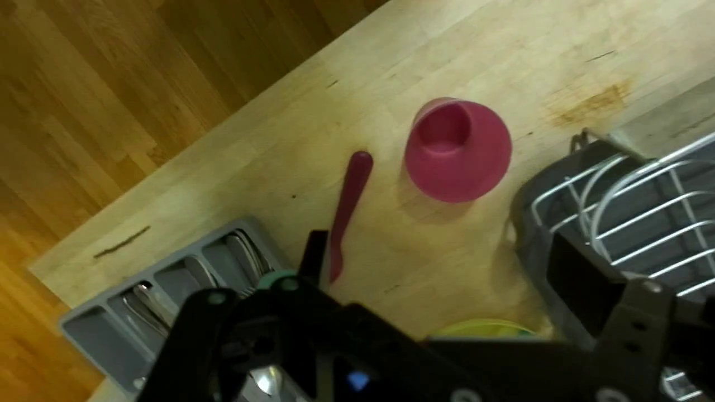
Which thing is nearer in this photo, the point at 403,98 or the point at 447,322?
the point at 403,98

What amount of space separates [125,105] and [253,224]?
1166mm

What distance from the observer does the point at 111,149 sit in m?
1.38

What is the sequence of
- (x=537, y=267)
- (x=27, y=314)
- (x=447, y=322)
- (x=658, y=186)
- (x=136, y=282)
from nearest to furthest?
(x=658, y=186)
(x=537, y=267)
(x=136, y=282)
(x=447, y=322)
(x=27, y=314)

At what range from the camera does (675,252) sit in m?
0.36

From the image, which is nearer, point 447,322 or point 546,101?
point 546,101

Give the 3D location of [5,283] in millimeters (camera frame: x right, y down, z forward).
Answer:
(-1434, 329, 1658)

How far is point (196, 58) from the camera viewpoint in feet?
4.03

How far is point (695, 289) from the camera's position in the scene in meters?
0.37

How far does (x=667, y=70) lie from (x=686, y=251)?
0.519ft

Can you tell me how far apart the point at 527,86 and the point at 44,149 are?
1.61 m

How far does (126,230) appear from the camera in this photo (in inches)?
17.32

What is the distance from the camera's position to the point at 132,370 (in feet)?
1.49

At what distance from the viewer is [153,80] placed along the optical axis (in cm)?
126.7

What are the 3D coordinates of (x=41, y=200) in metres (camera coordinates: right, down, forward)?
(-1.162, -0.007, 1.493)

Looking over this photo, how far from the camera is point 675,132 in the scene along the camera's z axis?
26.8cm

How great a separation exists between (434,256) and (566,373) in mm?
346
